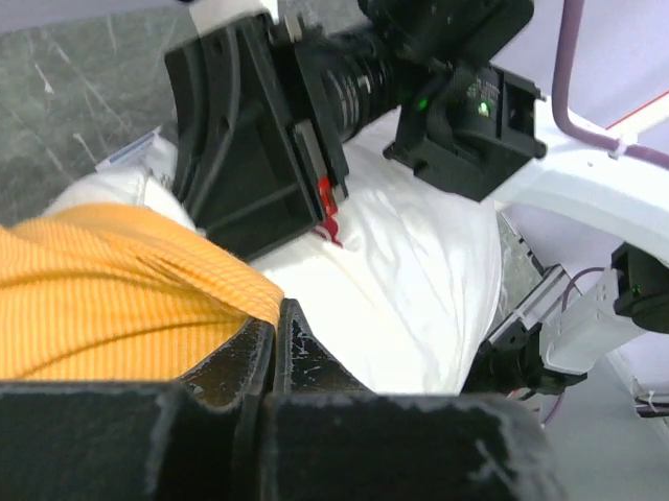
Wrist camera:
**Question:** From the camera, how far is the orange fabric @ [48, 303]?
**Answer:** approximately 13.8 centimetres

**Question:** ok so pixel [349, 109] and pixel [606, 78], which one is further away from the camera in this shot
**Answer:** pixel [606, 78]

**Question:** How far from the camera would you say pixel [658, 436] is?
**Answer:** approximately 87.7 centimetres

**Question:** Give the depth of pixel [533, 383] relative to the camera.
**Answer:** approximately 63.9 centimetres

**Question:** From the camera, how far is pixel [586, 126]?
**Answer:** approximately 29.8 centimetres

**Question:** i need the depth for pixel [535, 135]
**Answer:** approximately 27.8 centimetres

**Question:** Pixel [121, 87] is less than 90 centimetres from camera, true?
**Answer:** yes

